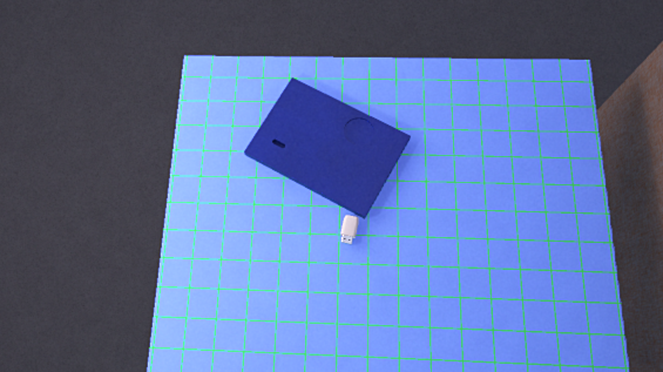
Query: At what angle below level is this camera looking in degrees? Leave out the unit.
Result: 71
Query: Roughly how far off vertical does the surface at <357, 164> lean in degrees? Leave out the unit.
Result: 90
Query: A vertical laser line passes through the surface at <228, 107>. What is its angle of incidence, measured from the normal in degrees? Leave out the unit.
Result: 0
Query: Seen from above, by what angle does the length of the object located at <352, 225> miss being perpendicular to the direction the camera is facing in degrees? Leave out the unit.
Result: 78
